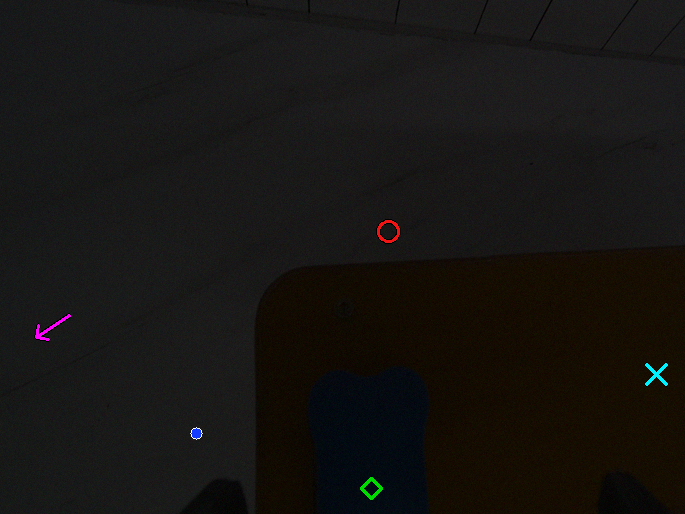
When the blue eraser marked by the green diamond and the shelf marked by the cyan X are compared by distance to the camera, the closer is the blue eraser.
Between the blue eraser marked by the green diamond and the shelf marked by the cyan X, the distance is 0.12 meters.
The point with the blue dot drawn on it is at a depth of 0.29 meters.
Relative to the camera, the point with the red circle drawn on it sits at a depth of 0.33 meters.
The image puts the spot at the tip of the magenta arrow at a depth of 0.30 meters.
